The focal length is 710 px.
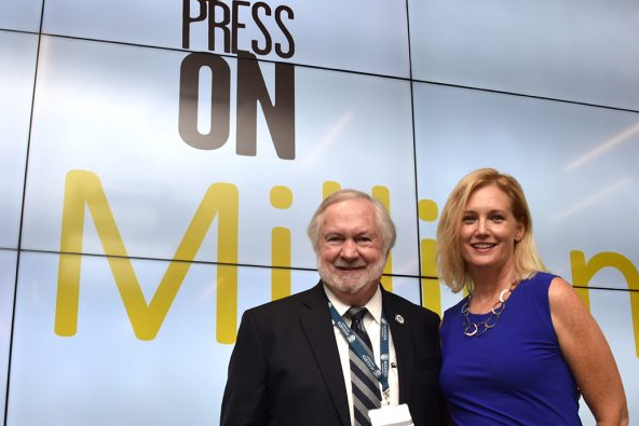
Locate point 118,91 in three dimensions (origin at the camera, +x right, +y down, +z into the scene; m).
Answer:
(-0.78, -0.47, 2.78)

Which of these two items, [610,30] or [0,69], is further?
[610,30]

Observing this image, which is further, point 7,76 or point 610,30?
point 610,30

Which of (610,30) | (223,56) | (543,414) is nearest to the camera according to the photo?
(543,414)

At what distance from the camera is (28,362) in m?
2.44

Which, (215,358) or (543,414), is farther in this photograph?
(215,358)

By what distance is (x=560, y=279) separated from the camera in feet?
5.59

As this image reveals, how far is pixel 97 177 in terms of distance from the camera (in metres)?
2.67

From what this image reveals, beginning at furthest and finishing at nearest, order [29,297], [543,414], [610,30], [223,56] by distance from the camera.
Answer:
1. [610,30]
2. [223,56]
3. [29,297]
4. [543,414]

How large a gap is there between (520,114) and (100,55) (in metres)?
1.83

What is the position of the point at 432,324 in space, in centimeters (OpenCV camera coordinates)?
(30, 30, 190)

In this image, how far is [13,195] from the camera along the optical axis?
2.57 meters

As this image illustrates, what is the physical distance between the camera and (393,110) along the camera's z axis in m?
3.07

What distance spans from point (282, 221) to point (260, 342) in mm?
1129

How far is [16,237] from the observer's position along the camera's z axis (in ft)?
8.32

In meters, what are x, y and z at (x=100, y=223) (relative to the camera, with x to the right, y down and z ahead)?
(-0.81, 0.04, 2.63)

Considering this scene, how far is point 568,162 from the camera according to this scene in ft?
10.7

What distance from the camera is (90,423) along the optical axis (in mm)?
2445

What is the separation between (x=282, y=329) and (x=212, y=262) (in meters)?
1.01

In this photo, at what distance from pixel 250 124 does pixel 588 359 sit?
1.70 metres

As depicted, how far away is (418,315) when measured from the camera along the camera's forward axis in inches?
74.1

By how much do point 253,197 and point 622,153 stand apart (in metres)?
1.78

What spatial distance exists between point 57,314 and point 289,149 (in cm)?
109
